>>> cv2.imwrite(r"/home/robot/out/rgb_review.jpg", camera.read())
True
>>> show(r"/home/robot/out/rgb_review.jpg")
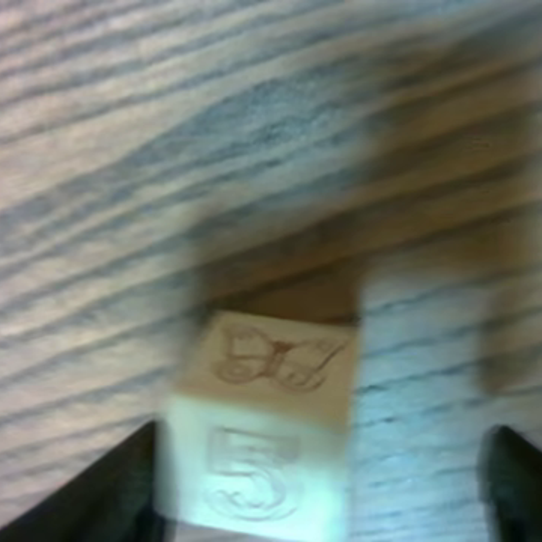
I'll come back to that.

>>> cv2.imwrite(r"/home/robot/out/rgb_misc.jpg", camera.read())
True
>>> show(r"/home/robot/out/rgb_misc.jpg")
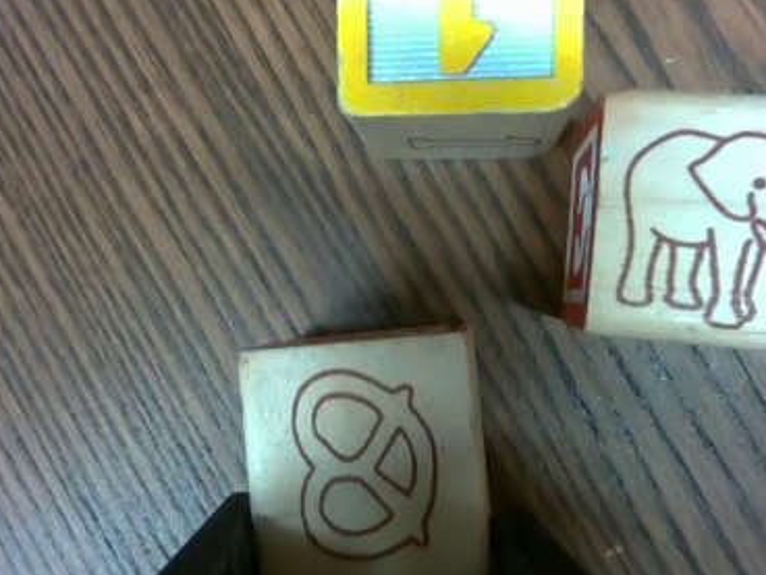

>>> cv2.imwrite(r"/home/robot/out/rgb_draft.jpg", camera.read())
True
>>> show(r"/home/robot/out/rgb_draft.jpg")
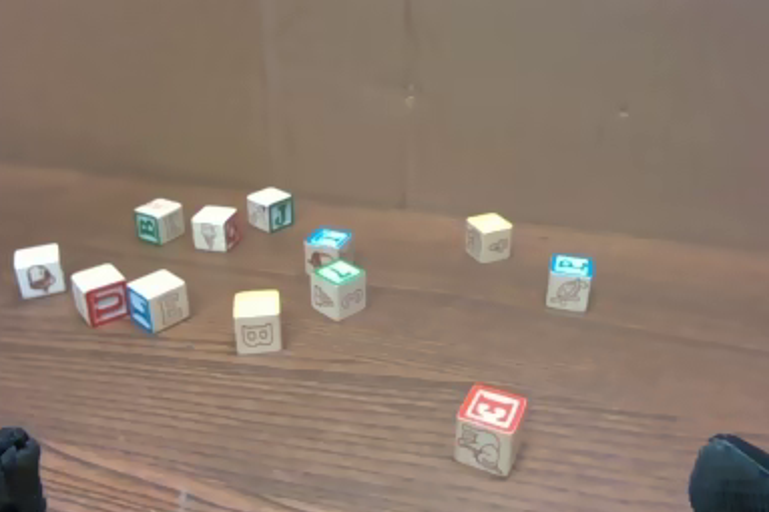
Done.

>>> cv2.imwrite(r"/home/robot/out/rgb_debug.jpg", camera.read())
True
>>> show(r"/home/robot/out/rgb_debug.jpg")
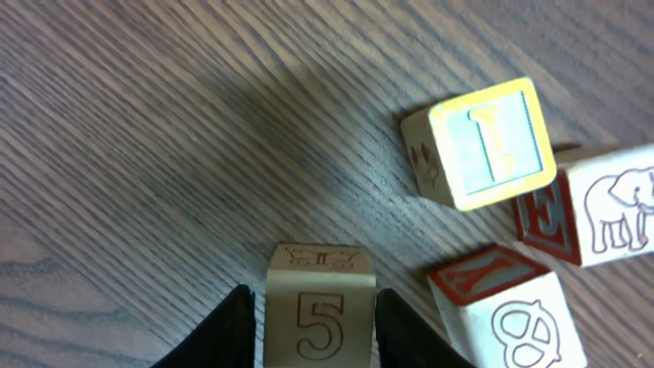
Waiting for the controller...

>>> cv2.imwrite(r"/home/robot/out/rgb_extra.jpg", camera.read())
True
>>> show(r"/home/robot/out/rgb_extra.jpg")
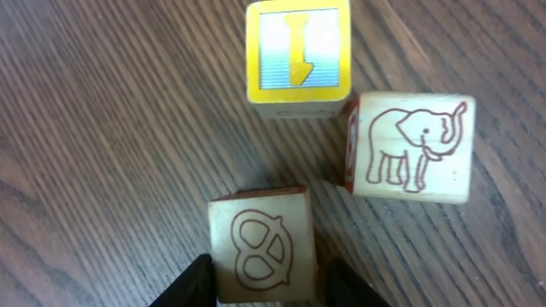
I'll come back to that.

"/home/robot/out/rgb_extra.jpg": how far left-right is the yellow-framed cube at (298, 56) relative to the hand right by 0.6 cm
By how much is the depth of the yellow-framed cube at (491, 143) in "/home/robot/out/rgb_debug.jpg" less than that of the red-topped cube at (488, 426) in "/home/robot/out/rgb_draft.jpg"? 23.7 cm
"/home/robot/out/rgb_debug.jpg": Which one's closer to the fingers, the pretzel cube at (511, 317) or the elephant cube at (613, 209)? the pretzel cube
